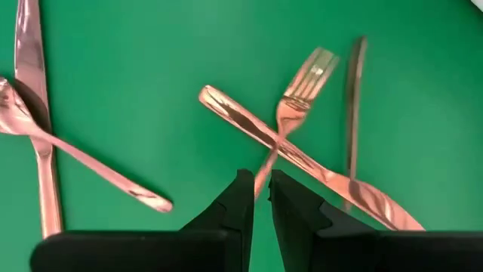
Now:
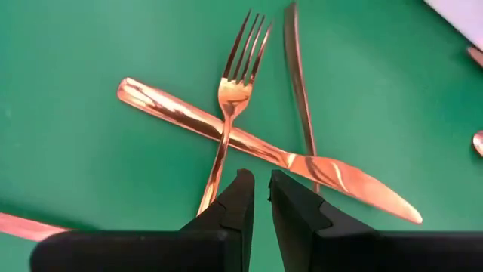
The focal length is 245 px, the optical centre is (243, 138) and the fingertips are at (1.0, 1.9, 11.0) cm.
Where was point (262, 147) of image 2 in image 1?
[305, 161]
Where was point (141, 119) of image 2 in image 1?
[211, 118]
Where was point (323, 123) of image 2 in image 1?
[368, 150]
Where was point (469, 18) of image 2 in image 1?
out of view
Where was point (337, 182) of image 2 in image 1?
[368, 204]
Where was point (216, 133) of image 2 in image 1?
[269, 141]
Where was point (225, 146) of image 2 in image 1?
[274, 154]
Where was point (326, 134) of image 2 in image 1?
[368, 160]
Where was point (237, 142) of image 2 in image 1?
[285, 152]
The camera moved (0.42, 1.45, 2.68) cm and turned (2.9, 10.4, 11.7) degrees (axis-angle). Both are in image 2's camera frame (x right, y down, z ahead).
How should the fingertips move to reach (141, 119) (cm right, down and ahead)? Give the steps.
Same point in image 1: (211, 118)
Lens distortion: small
With the camera's turn undone = (211, 118) rotated by (-2.9, -10.4, -11.7) degrees = (162, 142)
Parallax in y = 142 - 119 = 23 px
Pixels from centre = 142 - 138 = 4 px
Depth = (focal length · move down - pixels from centre · move ahead) / parallax = (245 · 1.45 - 4 · 2.68) / 23 = (355.25 - 10.72) / 23 = 344.53 / 23 = 15.0 cm
Right of the camera = (x - centre x) · depth / focal length = (141 - 243) · 15.0 / 245 = -6.2 cm
Down from the camera = (y - centre y) · depth / focal length = (119 - 138) · 15.0 / 245 = -1.2 cm
Offset = (right, down, depth) - fingertips = (-6.2, -1.2, 15.0) - (1.0, 1.9, 11.0) = (-7.2, -3.1, 4.0) cm
Between the fingers? no
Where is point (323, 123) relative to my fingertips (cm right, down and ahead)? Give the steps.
Same point in image 1: (368, 150)
Lens distortion: small
With the camera's turn undone = (368, 150) rotated by (-2.9, -10.4, -11.7) degrees = (318, 142)
Parallax in y = 142 - 123 = 19 px
Pixels from centre = 142 - 138 = 4 px
Depth = (focal length · move down - pixels from centre · move ahead) / parallax = (245 · 1.45 - 4 · 2.68) / 19 = (355.25 - 10.72) / 19 = 344.53 / 19 = 18.1 cm
Right of the camera = (x - centre x) · depth / focal length = (323 - 243) · 18.1 / 245 = 5.9 cm
Down from the camera = (y - centre y) · depth / focal length = (123 - 138) · 18.1 / 245 = -1.1 cm
Offset = (right, down, depth) - fingertips = (5.9, -1.1, 18.1) - (1.0, 1.9, 11.0) = (4.9, -3.0, 7.1) cm
Between the fingers? no
